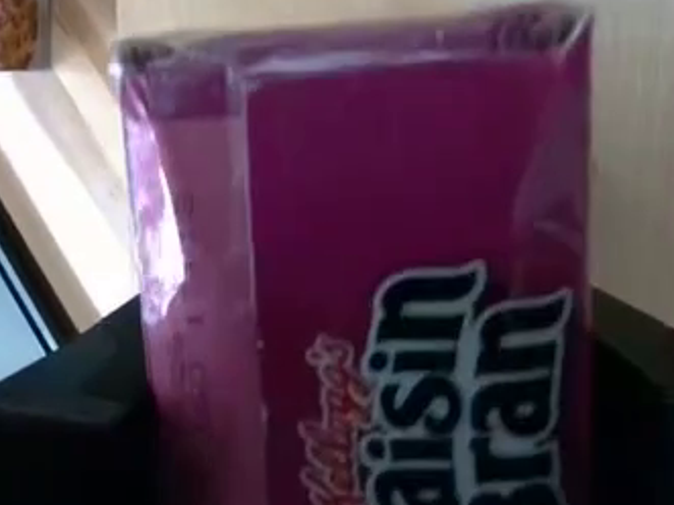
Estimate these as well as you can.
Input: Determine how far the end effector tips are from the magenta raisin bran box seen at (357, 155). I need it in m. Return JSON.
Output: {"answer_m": 0.055}
